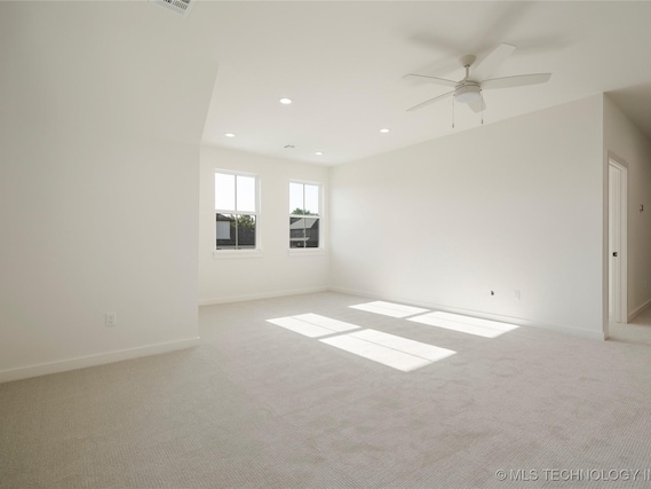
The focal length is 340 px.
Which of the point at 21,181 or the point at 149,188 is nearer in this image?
the point at 21,181

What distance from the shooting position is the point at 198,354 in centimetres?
349

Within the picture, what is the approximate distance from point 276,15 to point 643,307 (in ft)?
22.1

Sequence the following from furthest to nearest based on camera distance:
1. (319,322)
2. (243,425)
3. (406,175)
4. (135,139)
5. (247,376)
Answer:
(406,175), (319,322), (135,139), (247,376), (243,425)

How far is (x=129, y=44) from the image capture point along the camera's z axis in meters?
2.76

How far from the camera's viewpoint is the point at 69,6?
2377 millimetres

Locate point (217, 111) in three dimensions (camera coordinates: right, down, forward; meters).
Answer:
(-1.38, -1.71, 4.41)

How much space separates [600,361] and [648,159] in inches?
179

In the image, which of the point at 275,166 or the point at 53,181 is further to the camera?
the point at 275,166

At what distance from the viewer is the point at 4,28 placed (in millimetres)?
2427

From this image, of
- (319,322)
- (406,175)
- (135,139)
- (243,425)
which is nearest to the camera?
(243,425)

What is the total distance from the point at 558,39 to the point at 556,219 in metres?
2.18

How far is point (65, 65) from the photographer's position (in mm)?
2793

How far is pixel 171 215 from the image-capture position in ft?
11.9

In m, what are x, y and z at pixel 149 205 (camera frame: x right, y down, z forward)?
(-1.78, -0.40, 3.51)

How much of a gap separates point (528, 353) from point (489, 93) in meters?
2.84

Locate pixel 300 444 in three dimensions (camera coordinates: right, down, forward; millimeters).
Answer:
(-139, 1127, 1913)

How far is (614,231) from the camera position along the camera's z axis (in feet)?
15.2

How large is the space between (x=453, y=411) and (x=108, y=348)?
311 centimetres

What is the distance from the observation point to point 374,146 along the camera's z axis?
5992 mm

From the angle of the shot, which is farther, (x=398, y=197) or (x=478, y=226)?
(x=398, y=197)

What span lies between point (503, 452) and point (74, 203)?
380 centimetres

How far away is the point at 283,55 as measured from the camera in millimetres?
3019
